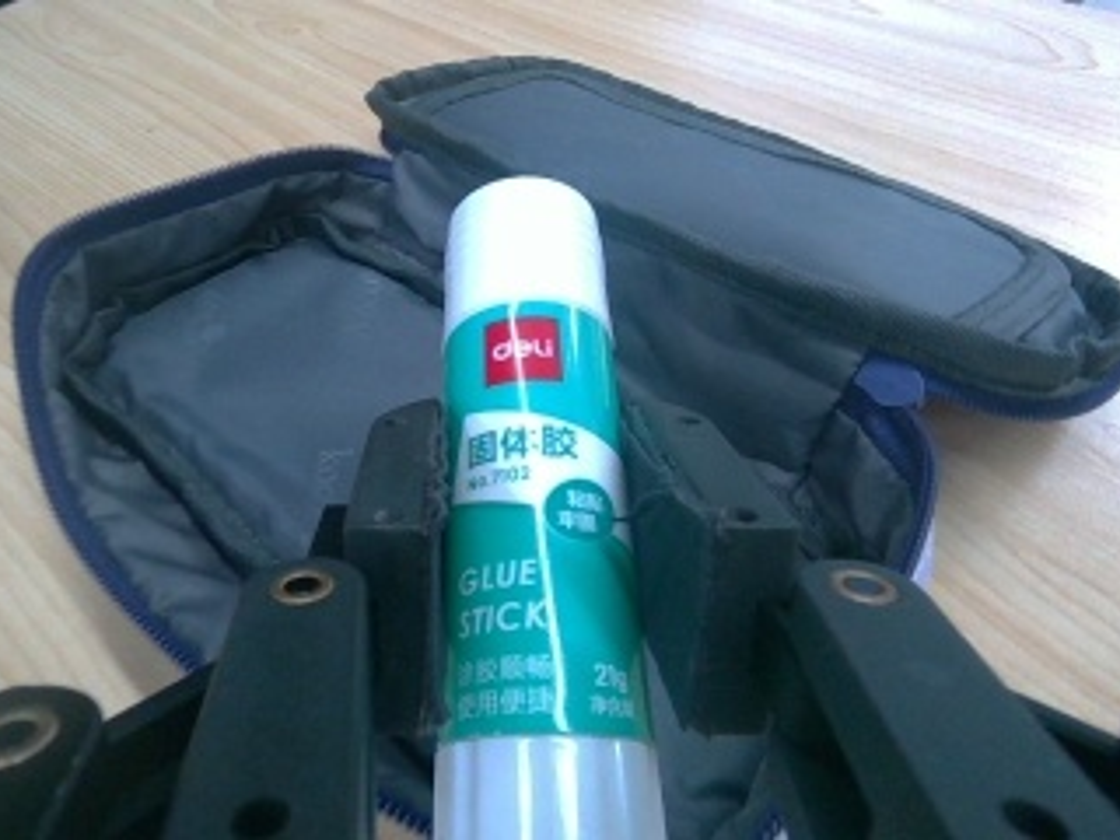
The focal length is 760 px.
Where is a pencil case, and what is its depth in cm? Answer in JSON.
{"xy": [831, 302], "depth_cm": 16.4}
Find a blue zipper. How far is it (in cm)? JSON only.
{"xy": [211, 183], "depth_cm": 22.0}
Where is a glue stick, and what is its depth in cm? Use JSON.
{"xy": [547, 761], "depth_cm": 7.4}
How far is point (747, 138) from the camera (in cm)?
24.9
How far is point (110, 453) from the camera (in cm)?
18.3
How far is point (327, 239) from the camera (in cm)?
24.6
